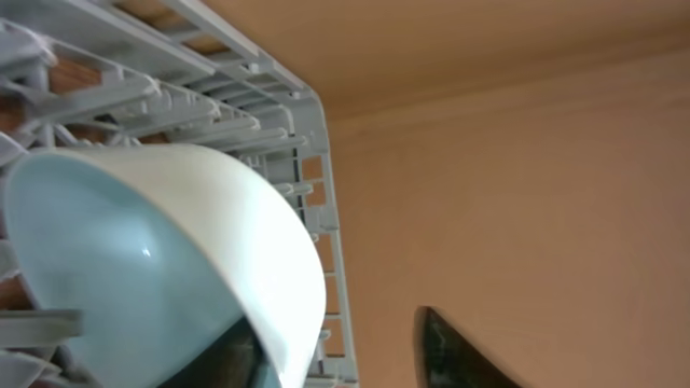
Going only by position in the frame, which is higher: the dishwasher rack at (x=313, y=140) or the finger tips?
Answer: The dishwasher rack at (x=313, y=140).
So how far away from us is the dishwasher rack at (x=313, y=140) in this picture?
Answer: Around 431 mm.
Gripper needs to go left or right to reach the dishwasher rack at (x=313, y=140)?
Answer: Left.
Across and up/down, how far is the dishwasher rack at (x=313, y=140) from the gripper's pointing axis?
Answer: 37 mm to the left and 49 mm down.
